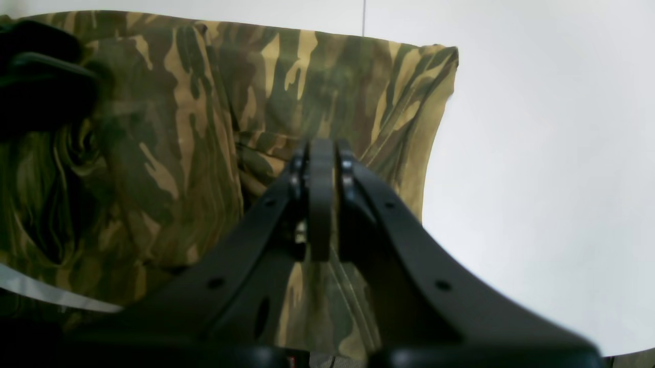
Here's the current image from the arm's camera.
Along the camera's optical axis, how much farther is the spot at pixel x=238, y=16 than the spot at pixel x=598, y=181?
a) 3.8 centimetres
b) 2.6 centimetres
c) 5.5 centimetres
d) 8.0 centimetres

a

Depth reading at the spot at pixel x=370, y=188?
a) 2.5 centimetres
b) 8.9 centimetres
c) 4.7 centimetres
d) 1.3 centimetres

b

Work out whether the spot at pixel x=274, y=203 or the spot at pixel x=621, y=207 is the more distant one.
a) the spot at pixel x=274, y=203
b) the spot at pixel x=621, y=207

b

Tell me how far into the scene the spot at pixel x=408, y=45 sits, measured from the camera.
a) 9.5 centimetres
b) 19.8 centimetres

b

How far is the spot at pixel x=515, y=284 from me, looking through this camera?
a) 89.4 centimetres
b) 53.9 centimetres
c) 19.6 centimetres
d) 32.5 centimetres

c

